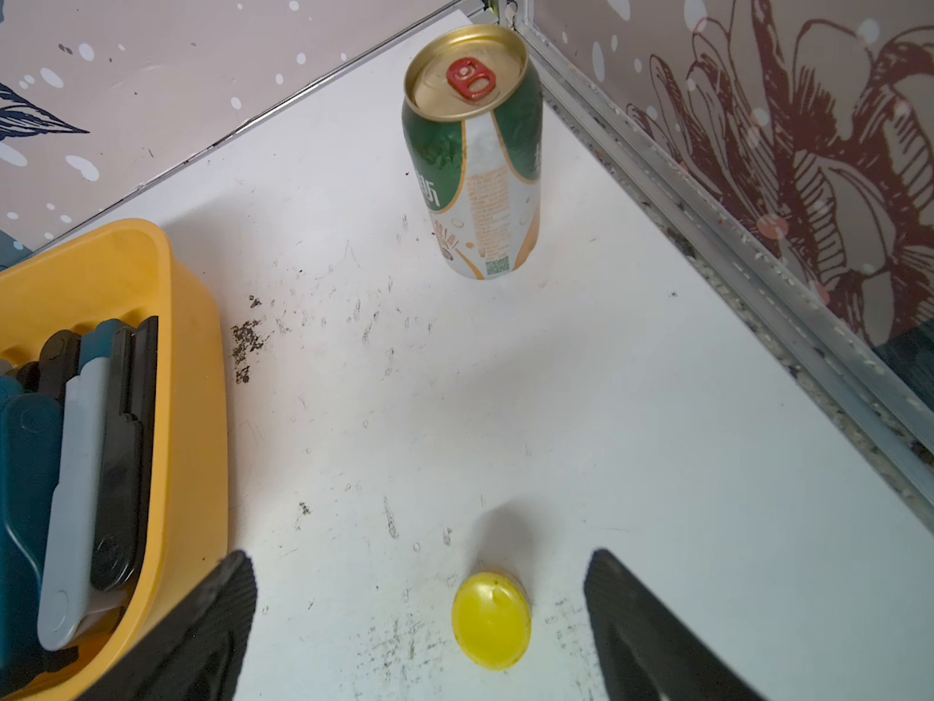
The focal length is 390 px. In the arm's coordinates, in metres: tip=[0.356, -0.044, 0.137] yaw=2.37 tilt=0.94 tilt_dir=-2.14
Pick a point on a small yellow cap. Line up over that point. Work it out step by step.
Small yellow cap: at (492, 619)
Going straight down, the gripper lands at: (485, 559)
Gap right in the picture ≈ 0.005 m
Gap up in the picture ≈ -0.020 m
Picture right, in the arm's axes = (cos(yaw), sin(yaw)) = (cos(2.37), sin(2.37)) = (-0.717, 0.697)
Picture up, in the arm's axes = (-sin(yaw), cos(yaw)) = (-0.697, -0.717)
Move = gap right × picture right + gap up × picture up = 0.005 × (-0.717, 0.697) + (-0.020) × (-0.697, -0.717) = (0.010, 0.018) m
Goal = tip + move = (0.356, -0.044) + (0.010, 0.018) = (0.366, -0.026) m
Distance to move = √(0.010² + 0.018²) = 0.021 m
Already lined up (within 0.02 m)? 0.021 ≥ 0.02, so no
